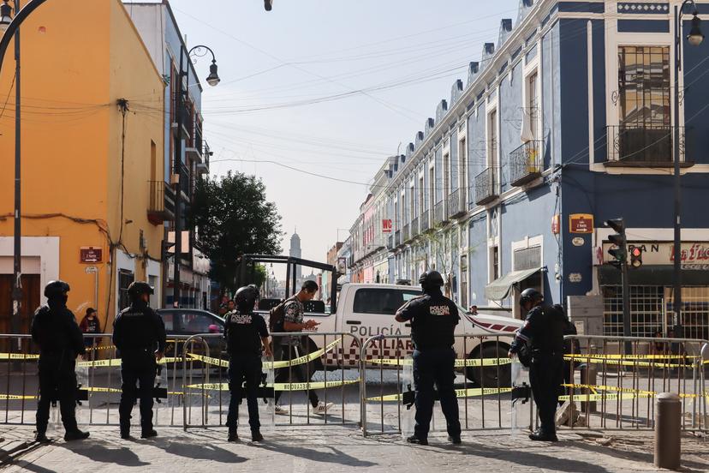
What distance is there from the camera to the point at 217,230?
40.6 meters

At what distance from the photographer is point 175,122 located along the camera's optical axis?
36500 mm

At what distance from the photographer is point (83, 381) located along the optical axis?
36.0ft

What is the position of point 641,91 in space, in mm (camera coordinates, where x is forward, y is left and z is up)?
(21891, -7328, 3702)

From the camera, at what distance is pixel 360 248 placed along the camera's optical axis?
76312 millimetres

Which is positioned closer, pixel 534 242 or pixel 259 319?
pixel 259 319

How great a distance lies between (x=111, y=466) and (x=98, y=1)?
57.3ft

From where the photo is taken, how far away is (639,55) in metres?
22.0

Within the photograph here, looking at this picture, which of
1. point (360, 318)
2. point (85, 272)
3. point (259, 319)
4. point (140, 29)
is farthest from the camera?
point (140, 29)

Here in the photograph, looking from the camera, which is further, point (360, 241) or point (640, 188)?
point (360, 241)

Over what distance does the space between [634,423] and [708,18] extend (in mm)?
15025

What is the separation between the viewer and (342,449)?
347 inches

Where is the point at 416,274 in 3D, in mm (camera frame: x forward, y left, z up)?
(44344, -3208, -1969)

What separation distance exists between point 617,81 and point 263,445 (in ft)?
52.3

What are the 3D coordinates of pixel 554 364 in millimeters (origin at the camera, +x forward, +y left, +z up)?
(9227, -2150, -1376)

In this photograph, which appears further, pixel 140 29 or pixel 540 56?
pixel 140 29

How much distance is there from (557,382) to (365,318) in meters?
5.56

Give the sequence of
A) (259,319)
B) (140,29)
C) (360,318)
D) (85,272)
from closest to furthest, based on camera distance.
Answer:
1. (259,319)
2. (360,318)
3. (85,272)
4. (140,29)

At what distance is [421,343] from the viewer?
895cm

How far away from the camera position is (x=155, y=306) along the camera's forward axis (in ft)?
101

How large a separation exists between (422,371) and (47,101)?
1644cm

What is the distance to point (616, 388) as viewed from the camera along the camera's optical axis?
1112 cm

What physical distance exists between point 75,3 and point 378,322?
1338 cm
